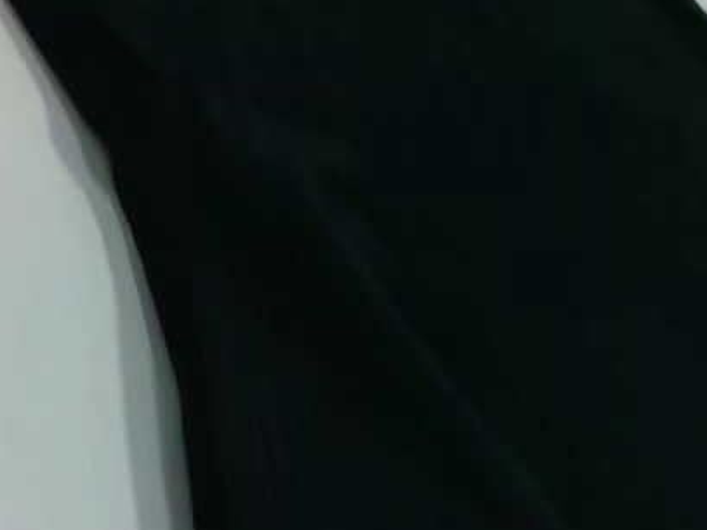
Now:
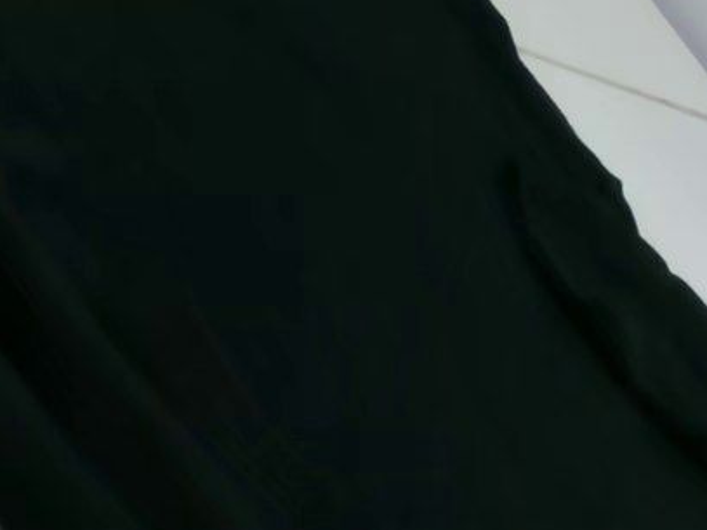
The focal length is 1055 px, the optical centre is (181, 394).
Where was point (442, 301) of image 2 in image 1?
[699, 324]
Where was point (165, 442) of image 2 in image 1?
[449, 414]
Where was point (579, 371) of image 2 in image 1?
out of view
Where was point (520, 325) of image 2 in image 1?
out of view
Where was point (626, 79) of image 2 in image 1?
out of view
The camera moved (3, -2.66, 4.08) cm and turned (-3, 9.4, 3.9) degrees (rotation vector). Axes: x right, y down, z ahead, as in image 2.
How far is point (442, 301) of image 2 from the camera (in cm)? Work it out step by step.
In image 1: (699, 324)
Lens distortion: small
With the camera's turn undone = (699, 324) rotated by (3, -9.4, -3.9) degrees = (494, 247)
Disparity in y = 247 - 301 = -54 px
Pixels from centre = 247 - 394 = -147 px
Depth = (focal length * move down - pixels from centre * move ahead) / disparity = (1055 * (-2.66) - (-147) * 4.08) / (-54) = (-2806.3 - (-599.76)) / (-54) = -2206.54 / (-54) = 40.9 cm
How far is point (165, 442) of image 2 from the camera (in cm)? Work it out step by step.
In image 1: (449, 414)
Lens distortion: small
With the camera's turn undone = (449, 414) rotated by (3, -9.4, -3.9) degrees = (270, 347)
Disparity in x = 270 - 165 = 105 px
Pixels from centre = 270 - 181 = 89 px
Depth = (focal length * move right - pixels from centre * move ahead) / disparity = (1055 * 3 - 89 * 4.08) / 105 = (3165 - 363.12) / 105 = 2801.88 / 105 = 26.7 cm
